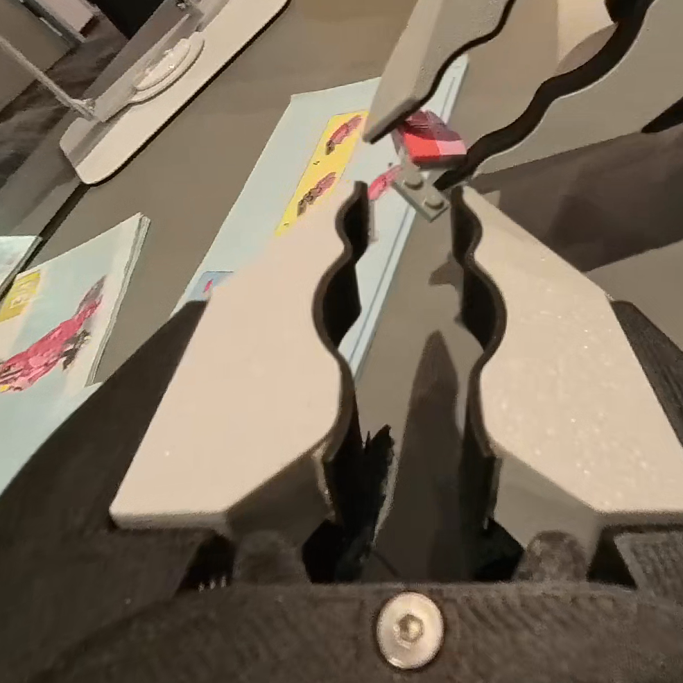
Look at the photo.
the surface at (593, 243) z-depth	18 centimeters
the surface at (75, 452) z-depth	8 centimeters
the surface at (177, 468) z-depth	8 centimeters
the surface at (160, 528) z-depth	7 centimeters
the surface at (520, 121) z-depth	15 centimeters
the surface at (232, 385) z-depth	8 centimeters
